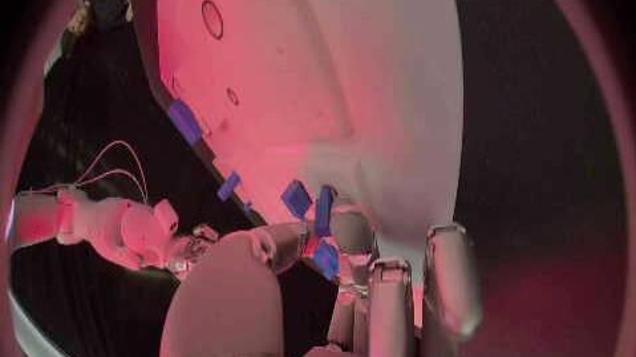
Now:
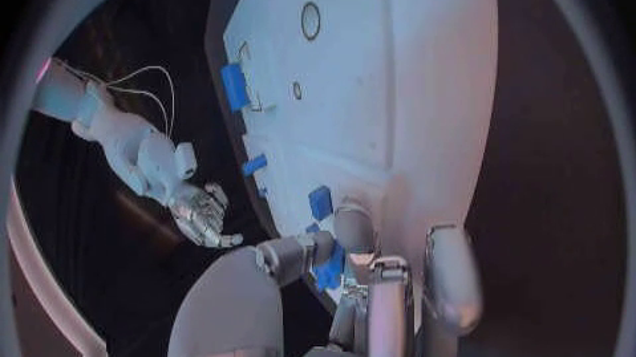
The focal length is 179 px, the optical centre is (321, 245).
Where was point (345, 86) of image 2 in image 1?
[270, 66]
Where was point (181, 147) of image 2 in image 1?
[158, 207]
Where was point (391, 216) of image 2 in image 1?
[369, 184]
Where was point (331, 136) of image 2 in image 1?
[279, 125]
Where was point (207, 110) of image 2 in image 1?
[177, 151]
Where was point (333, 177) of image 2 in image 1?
[300, 166]
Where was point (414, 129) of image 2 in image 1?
[360, 72]
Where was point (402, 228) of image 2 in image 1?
[387, 192]
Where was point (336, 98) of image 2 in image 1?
[268, 84]
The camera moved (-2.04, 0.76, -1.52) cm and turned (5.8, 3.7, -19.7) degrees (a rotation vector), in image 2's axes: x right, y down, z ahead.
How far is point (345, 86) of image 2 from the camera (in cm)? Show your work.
In image 1: (270, 66)
Lens distortion: too large to triangulate
Estimated depth ~ 9.2 cm
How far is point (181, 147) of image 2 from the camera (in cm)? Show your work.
In image 1: (158, 207)
Lens distortion: too large to triangulate
Estimated depth ~ 23.6 cm
